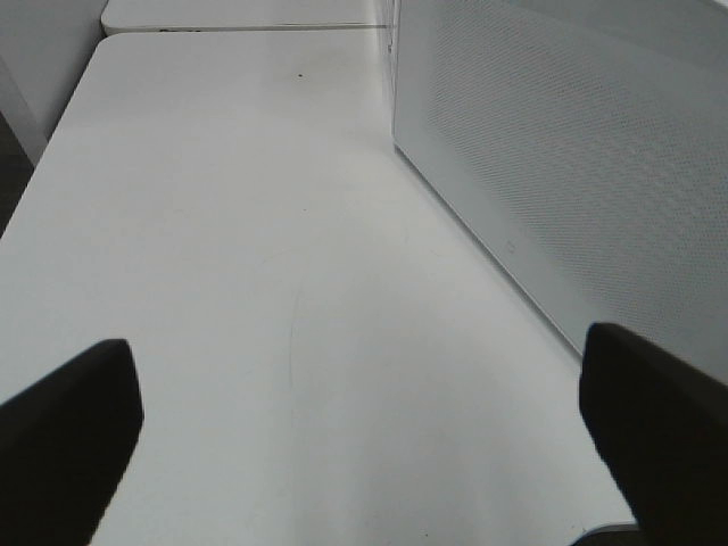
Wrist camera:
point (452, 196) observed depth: 0.48m
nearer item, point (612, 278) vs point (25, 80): point (612, 278)
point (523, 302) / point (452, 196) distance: 0.11m
